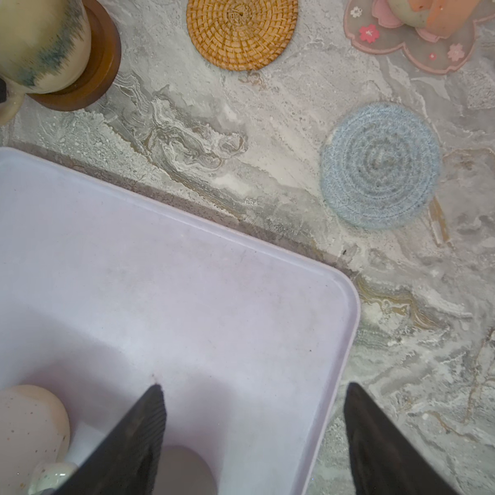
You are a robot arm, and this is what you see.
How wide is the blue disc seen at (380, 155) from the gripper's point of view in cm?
around 10.4 cm
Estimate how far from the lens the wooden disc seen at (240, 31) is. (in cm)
around 26.6 cm
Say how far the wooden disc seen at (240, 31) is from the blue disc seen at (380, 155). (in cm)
around 17.2 cm
